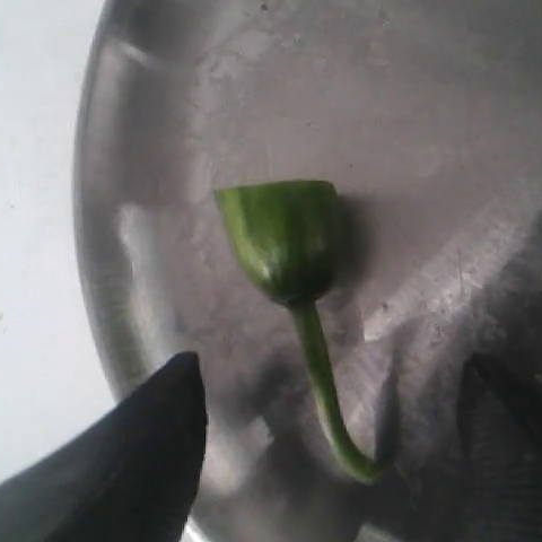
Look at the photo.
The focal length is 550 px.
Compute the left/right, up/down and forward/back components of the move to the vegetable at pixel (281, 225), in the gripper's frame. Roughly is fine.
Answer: 1 centimeter left; 3 centimeters up; 1 centimeter forward.
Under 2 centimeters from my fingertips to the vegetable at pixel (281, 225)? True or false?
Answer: False.
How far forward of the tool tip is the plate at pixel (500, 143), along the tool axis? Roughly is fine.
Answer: Approximately 3 centimeters.
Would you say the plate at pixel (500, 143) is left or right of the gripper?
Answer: Right.
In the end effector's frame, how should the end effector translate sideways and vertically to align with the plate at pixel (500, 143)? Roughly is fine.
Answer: Move the gripper 4 centimeters right and 5 centimeters up.
